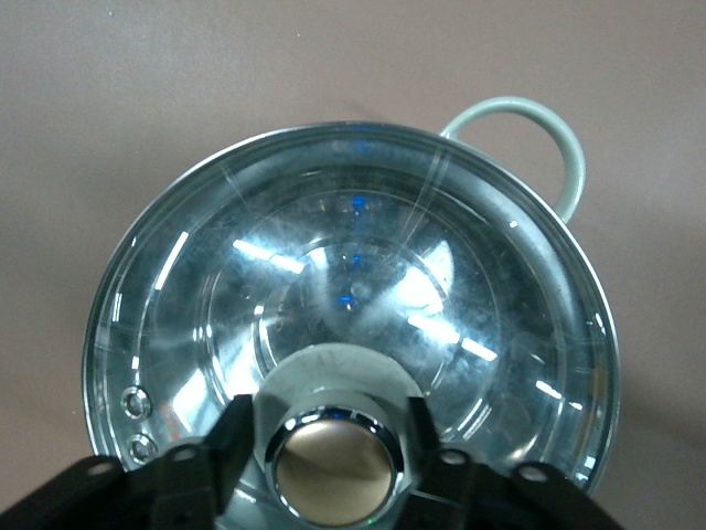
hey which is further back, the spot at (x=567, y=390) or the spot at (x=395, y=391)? The spot at (x=567, y=390)
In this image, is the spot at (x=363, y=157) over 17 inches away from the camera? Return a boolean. False
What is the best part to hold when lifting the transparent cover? The knob at its centre.
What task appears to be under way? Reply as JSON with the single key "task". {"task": "grasping the lid by its knob, to lift it off or put it on the pot"}
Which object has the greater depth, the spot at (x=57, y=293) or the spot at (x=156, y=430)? The spot at (x=57, y=293)
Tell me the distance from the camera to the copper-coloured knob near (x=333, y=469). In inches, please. Around 5.4 inches
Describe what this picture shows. A gripper with black fingers is positioned at the knob of a clear glass lid on a pot with a pale green loop handle, which sits on a plain brownish surface.
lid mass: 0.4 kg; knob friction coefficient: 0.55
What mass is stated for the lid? The lid's stated mass is 0.4 kg.
